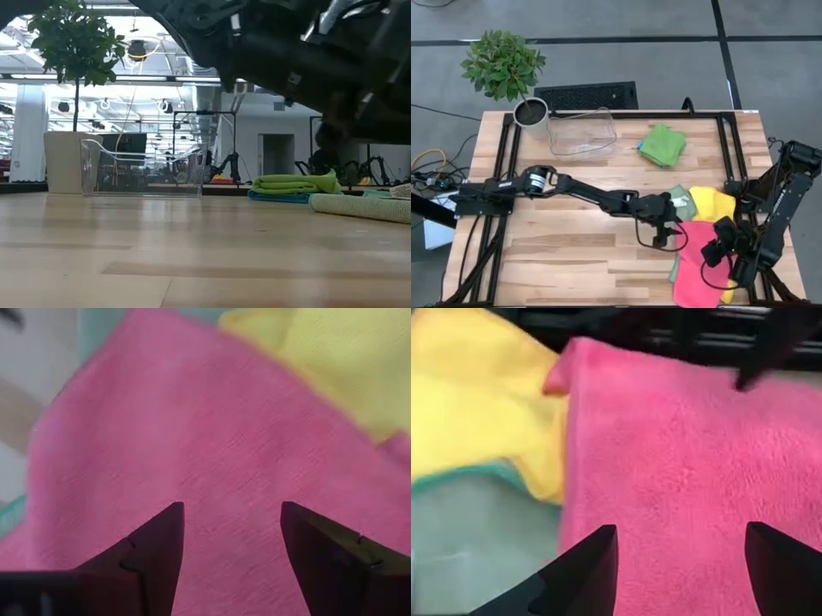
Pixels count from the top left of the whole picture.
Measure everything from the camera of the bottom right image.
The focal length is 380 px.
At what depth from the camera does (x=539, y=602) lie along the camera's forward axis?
62 mm

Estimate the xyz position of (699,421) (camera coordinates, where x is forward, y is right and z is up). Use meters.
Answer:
(0.228, 0.050, 0.024)

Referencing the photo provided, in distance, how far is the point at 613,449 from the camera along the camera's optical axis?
0.210 metres

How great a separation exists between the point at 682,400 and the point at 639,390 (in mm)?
28

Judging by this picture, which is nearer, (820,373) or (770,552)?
(770,552)

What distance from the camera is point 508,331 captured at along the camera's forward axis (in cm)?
27.7

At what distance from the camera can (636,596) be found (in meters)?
0.164

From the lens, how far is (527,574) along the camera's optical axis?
0.552 ft

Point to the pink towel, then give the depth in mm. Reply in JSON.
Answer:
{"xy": [736, 495], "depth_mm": 200}

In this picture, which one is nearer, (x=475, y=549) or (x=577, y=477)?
(x=475, y=549)

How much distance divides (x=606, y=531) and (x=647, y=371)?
0.596 feet

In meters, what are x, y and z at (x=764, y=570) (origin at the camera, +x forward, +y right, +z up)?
(0.089, 0.036, -0.026)

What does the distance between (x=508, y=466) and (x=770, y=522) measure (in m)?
0.136

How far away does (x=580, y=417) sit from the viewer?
22.2cm

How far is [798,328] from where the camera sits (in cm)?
16.8

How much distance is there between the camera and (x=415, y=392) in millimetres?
207

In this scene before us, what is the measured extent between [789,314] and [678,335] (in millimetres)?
63

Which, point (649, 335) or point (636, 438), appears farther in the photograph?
point (649, 335)
